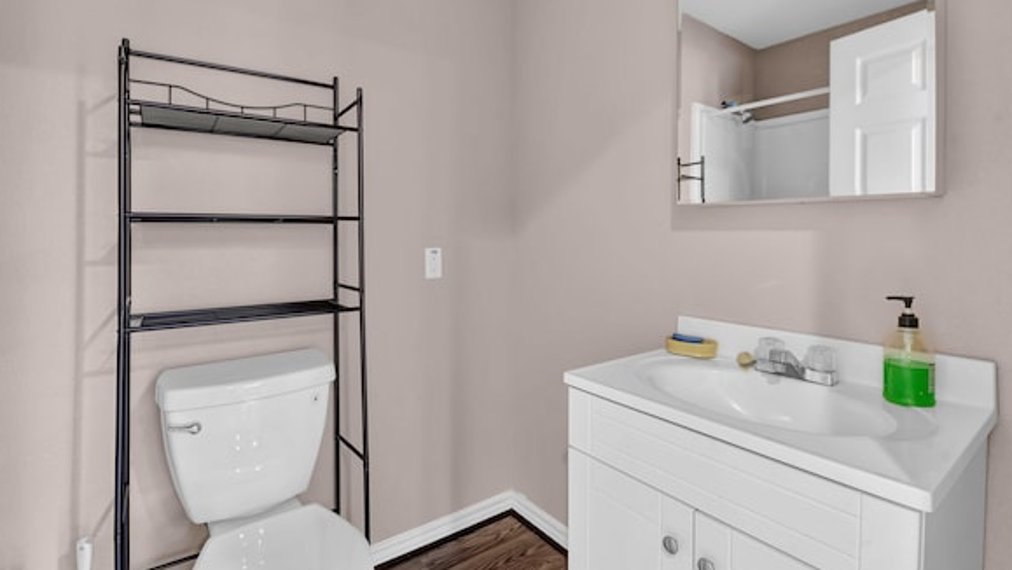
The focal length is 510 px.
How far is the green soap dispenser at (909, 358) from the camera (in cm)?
102.5
